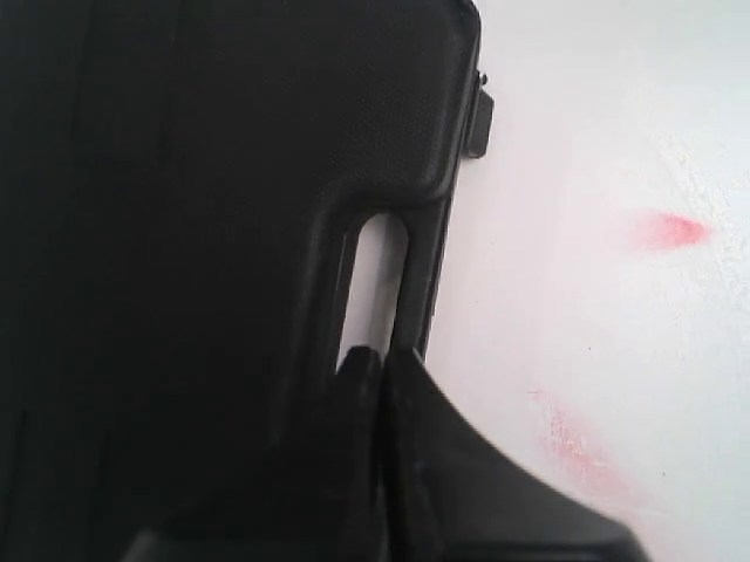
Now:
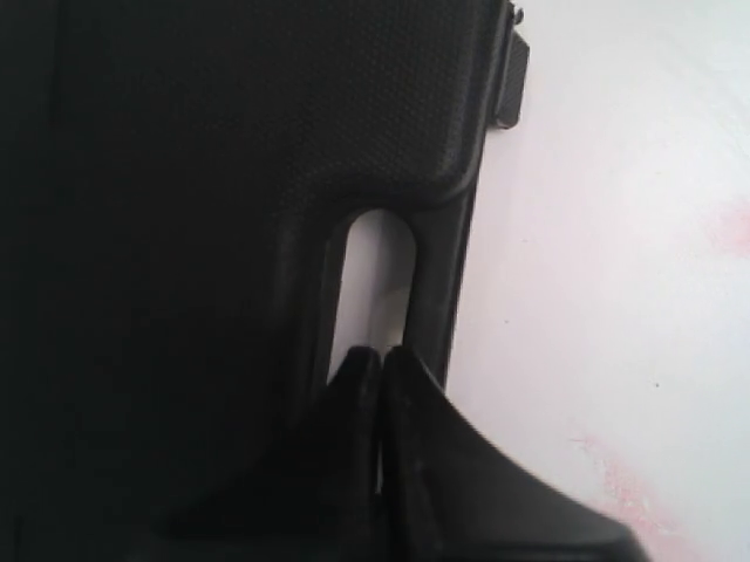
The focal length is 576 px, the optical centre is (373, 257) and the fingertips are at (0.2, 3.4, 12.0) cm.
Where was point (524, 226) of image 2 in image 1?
[491, 231]
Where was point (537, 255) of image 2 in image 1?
[500, 252]
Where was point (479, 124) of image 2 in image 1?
[454, 145]
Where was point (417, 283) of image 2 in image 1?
[407, 268]
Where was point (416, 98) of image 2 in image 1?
[409, 125]
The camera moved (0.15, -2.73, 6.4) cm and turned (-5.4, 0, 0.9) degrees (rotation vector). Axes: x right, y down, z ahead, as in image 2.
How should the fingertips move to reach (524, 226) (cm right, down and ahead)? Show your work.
In image 1: (491, 231)
Lens distortion: small
Corrected for the turn = (491, 231) rotated by (5.4, 0, -0.9) degrees = (491, 174)
Shift in y = 174 - 226 = -52 px
Pixels from centre = 174 - 257 = -83 px
Depth = (focal length * move down - pixels from centre * move ahead) / shift = (576 * (-2.73) - (-83) * 6.4) / (-52) = (-1572.48 - (-531.2)) / (-52) = -1041.28 / (-52) = 20.0 cm
Right of the camera = (x - centre x) * depth / focal length = (524 - 373) * 20.0 / 576 = 5.2 cm
Down from the camera = (y - centre y) * depth / focal length = (226 - 257) * 20.0 / 576 = -1.1 cm
Offset = (right, down, depth) - fingertips = (5.2, -1.1, 20.0) - (0.2, 3.4, 12.0) = (5.0, -4.5, 8.0) cm
If I closed now, would that point be between the fingertips? no
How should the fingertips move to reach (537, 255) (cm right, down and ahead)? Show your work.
In image 1: (500, 252)
Lens distortion: small
Corrected for the turn = (500, 252) rotated by (5.4, 0, -0.9) degrees = (500, 195)
Shift in y = 195 - 255 = -60 px
Pixels from centre = 195 - 257 = -62 px
Depth = (focal length * move down - pixels from centre * move ahead) / shift = (576 * (-2.73) - (-62) * 6.4) / (-60) = (-1572.48 - (-396.8)) / (-60) = -1175.68 / (-60) = 19.6 cm
Right of the camera = (x - centre x) * depth / focal length = (537 - 373) * 19.6 / 576 = 5.6 cm
Down from the camera = (y - centre y) * depth / focal length = (255 - 257) * 19.6 / 576 = -0.1 cm
Offset = (right, down, depth) - fingertips = (5.6, -0.1, 19.6) - (0.2, 3.4, 12.0) = (5.4, -3.5, 7.6) cm
If I closed now, would that point be between the fingertips? no
